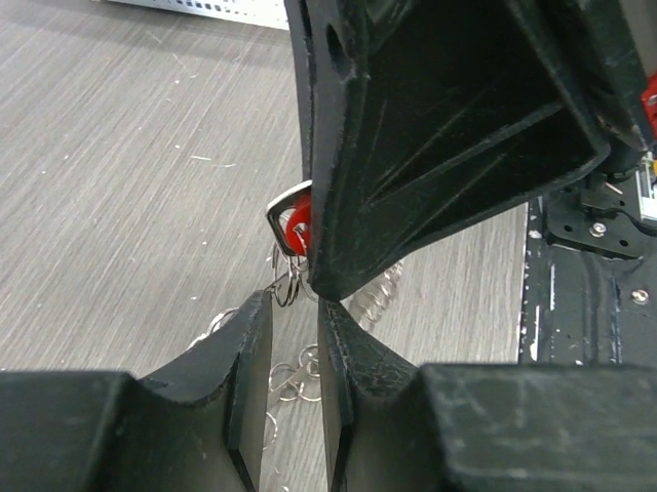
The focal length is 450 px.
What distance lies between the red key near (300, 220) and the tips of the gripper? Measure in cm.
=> 4.1 centimetres.
